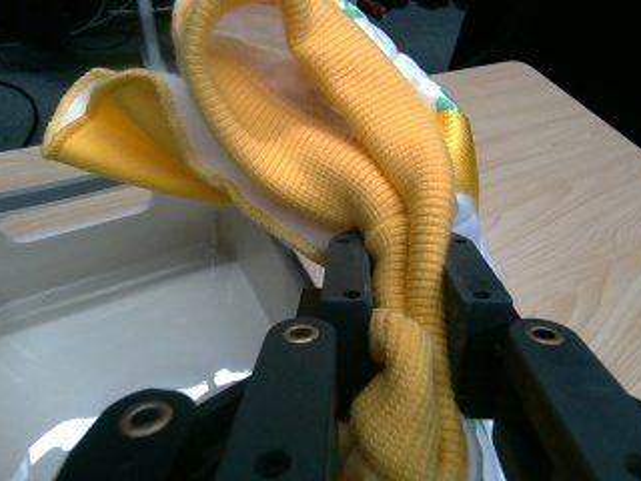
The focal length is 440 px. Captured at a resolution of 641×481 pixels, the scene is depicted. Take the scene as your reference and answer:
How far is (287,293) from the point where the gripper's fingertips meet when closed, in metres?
0.156

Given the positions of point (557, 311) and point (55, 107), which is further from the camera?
point (55, 107)

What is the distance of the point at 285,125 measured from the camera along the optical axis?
107 millimetres

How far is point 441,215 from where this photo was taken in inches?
3.59

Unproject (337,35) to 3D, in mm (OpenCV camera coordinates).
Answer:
(4, -45, 96)

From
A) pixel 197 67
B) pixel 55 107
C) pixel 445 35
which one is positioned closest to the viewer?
pixel 197 67

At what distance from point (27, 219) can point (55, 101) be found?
1.431 m

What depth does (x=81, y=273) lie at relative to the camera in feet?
1.012

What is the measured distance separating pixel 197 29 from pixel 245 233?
212 mm

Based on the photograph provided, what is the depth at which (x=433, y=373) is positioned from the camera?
7.8 centimetres

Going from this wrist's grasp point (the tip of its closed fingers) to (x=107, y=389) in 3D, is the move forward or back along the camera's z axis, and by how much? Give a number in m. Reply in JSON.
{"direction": "forward", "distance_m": 0.161}

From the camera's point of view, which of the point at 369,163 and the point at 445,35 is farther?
the point at 445,35

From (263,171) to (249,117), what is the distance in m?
0.013

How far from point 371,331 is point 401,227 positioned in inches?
1.02

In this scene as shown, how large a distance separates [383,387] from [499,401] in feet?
0.067

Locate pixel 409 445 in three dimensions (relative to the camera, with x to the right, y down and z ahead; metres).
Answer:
(0.015, 0.034, 0.071)

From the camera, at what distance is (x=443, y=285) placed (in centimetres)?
8.7

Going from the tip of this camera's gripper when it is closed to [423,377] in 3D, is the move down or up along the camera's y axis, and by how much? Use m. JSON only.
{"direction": "down", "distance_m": 0.017}

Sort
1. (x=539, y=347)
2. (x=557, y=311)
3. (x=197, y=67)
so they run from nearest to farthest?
(x=539, y=347) → (x=197, y=67) → (x=557, y=311)

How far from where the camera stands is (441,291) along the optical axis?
0.288 ft

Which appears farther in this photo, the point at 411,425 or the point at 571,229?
the point at 571,229

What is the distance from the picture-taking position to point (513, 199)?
16.97 inches

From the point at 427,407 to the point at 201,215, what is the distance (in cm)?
27.5

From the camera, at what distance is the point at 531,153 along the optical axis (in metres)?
0.484

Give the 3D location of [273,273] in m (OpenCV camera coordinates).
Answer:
(-0.029, 0.021, 0.274)

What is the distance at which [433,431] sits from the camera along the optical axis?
0.074 meters

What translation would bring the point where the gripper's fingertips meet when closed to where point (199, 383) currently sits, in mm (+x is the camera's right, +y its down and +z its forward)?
(-95, 83, 170)
